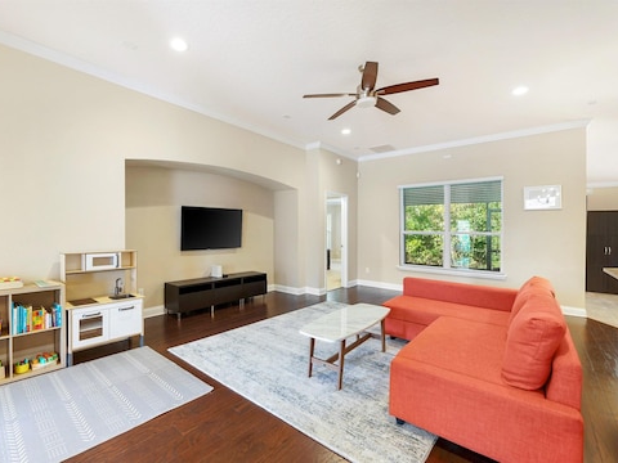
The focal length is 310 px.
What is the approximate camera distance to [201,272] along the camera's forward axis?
17.1 ft

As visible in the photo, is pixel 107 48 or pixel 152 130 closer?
pixel 107 48

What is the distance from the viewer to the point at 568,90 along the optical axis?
4157 mm

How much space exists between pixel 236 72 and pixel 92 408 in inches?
137

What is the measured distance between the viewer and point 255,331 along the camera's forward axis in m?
3.99

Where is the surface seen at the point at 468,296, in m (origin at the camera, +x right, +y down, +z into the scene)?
(1.92, 0.80, 4.06)

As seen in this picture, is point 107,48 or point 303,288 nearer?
point 107,48

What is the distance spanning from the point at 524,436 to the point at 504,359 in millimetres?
429

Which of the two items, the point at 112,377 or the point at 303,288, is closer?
the point at 112,377

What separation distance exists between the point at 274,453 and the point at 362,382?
115cm

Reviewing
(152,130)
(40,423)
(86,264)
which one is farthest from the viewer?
(152,130)

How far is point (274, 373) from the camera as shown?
2.86 metres

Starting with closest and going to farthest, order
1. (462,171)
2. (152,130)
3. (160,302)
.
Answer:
(152,130)
(160,302)
(462,171)

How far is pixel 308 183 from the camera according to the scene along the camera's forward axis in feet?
20.9

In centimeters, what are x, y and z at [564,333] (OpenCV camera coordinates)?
(146, 59, 198)

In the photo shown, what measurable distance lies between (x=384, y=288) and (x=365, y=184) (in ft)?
8.06

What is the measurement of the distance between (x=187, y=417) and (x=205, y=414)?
5.1 inches

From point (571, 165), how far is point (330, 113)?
394 cm

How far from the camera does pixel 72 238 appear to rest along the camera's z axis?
2986mm

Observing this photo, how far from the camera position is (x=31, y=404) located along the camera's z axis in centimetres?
211

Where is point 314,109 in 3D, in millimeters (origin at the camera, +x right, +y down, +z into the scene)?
(44, -1784, 4525)

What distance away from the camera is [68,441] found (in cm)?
178

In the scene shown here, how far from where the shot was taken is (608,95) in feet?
14.2
